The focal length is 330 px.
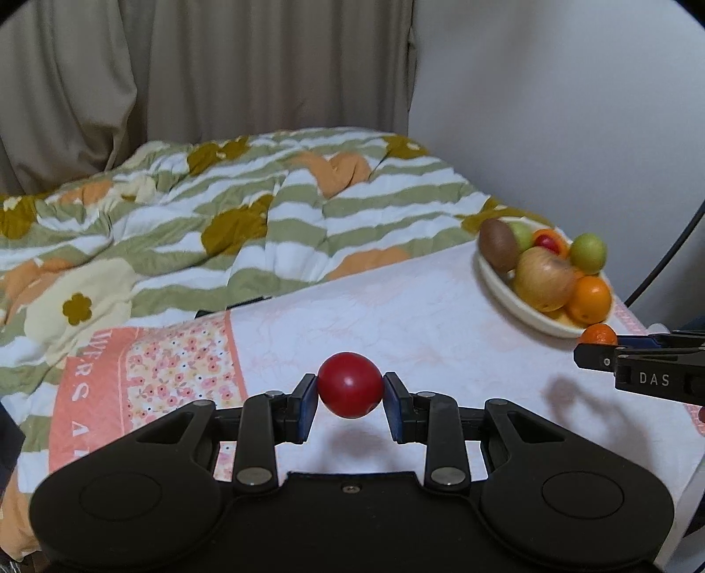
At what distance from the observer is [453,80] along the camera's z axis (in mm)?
958

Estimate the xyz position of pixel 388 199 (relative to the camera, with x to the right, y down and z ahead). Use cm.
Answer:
(9.4, -28.2, 82.3)

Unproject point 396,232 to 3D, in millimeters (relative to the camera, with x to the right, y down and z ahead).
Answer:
(92, -157, 679)

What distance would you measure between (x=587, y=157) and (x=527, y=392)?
775 mm

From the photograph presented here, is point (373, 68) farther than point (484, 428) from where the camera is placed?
Yes

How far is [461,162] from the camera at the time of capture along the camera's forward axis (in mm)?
1107

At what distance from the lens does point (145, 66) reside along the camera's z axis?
73.8cm

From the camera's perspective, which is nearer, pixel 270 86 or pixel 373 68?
pixel 270 86

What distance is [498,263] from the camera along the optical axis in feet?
1.036

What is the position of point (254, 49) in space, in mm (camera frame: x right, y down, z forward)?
(-366, -960, 905)

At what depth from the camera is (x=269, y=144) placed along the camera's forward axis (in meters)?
0.973

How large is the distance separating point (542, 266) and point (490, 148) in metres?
0.876

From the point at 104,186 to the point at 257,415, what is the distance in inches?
40.43

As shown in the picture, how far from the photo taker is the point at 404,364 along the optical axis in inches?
11.01

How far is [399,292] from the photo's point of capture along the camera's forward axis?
1.109 feet

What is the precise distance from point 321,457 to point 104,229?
783mm

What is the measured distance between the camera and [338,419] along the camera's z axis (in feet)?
0.795

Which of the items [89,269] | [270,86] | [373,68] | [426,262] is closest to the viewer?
[426,262]

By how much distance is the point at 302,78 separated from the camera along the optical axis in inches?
42.87

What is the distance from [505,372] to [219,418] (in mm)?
262

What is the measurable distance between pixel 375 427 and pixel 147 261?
0.577 meters

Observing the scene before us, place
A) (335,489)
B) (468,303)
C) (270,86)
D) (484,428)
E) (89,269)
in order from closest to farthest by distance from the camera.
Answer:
(335,489), (484,428), (468,303), (89,269), (270,86)

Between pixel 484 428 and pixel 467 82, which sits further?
pixel 467 82
